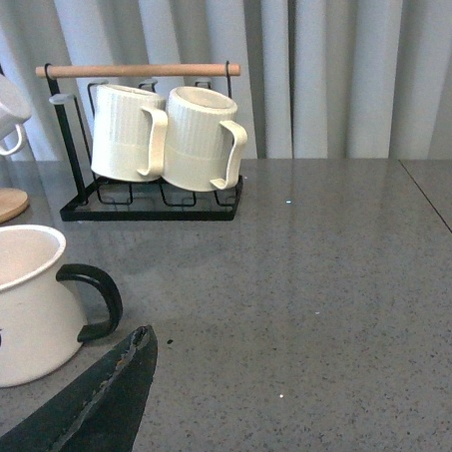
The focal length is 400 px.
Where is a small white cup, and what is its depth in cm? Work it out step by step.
Location: (129, 130)
Endpoints: (126, 181), (132, 88)
Span in pixels = √((132 - 126)² + (181 - 88)²) = 93 px
True span ≈ 10.3 cm
Distance = focal length · true span / span in pixels = 400 · 10.3 / 93 = 44.3 cm
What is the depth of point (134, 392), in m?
0.086
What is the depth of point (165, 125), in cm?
43.0
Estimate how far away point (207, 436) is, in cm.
24.9
